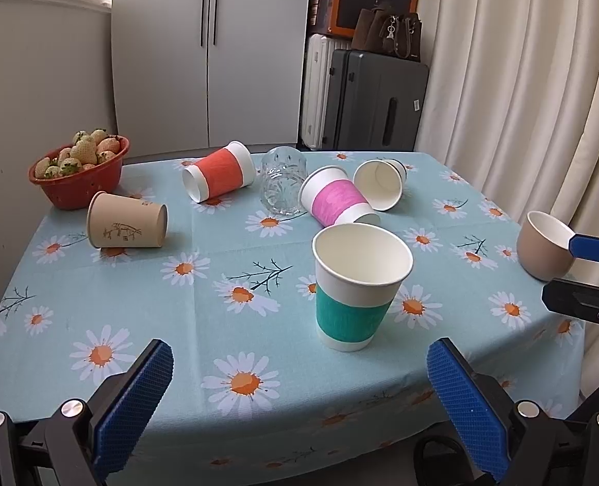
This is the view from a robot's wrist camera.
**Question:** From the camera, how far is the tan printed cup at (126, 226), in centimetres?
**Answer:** Depth: 32.1 centimetres.

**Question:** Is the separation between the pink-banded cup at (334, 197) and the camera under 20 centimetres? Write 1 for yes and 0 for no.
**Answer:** 0

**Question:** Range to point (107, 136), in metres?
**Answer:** 0.476 metres.

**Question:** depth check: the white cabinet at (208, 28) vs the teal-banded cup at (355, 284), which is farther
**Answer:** The farther one is the white cabinet.

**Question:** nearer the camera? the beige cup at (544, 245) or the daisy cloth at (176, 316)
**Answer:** The daisy cloth, it seems.

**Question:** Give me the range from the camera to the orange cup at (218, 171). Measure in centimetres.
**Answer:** I'd estimate 43.2 centimetres.

